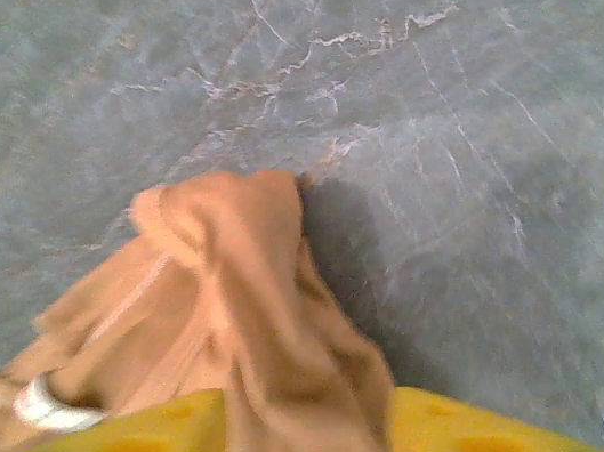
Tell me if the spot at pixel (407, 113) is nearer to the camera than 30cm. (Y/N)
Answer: Y.
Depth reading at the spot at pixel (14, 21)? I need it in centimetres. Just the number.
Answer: 23.4
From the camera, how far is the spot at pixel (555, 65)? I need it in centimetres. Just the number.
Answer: 12.7
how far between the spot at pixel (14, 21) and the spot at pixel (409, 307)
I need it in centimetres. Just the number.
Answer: 24.3
